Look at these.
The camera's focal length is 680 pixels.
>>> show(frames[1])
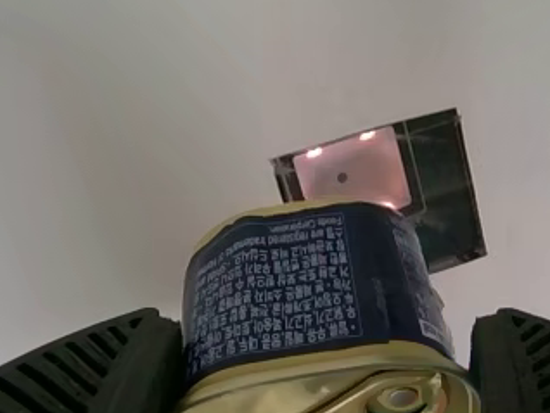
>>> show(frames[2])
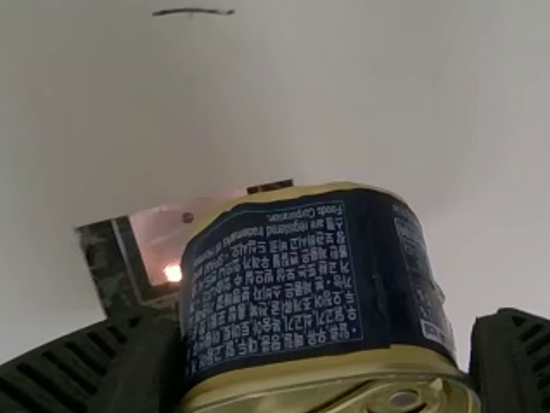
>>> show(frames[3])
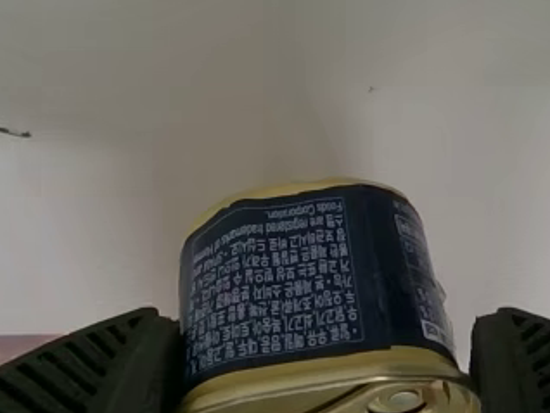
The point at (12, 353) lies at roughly 7.4 inches from the camera.
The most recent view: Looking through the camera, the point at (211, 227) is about 5.2 inches away.
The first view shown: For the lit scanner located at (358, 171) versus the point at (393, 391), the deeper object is the lit scanner located at (358, 171).
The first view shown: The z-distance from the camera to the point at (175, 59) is 8.9 inches.
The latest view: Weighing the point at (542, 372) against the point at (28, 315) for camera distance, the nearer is the point at (542, 372).
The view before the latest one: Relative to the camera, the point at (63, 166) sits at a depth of 8.3 inches.
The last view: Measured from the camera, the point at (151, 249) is 7.3 inches away.
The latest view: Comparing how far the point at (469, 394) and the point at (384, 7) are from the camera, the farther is the point at (384, 7).
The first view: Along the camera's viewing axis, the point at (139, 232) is 9.3 inches out.
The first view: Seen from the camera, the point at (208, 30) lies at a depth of 8.8 inches.
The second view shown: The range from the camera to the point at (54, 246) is 8.6 inches.
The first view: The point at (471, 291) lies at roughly 10.0 inches from the camera.
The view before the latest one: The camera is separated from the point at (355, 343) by 4.3 inches.
